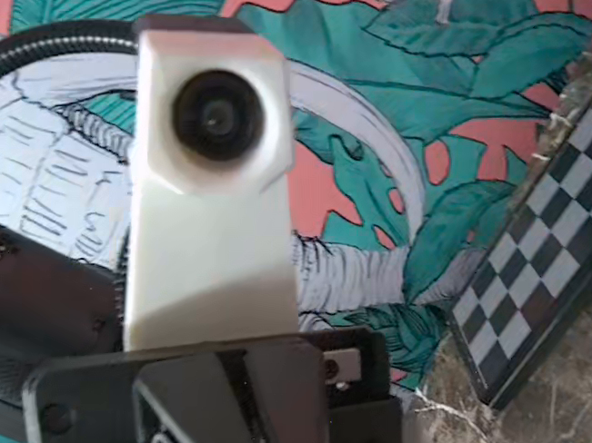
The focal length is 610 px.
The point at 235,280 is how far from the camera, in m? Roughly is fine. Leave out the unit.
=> 0.18
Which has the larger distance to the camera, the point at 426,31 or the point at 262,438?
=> point at 426,31
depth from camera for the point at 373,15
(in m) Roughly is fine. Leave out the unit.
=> 0.70
